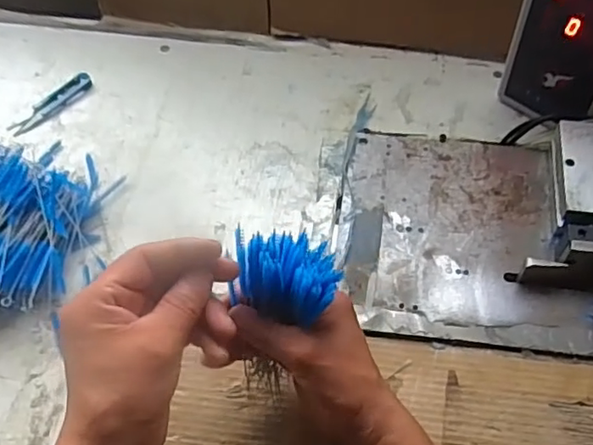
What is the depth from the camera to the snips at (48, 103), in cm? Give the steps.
Edge pixels: (12, 135), (91, 77)
Physical size parallel to the image plane ≈ 10.8 cm
Size in the image = sqrt((91 - 12)^2 + (135 - 77)^2) = 98 px
Focal length ≈ 570 px
Depth = focal length * physical size / size in the image = 570 * 10.8 / 98 = 62.8 cm
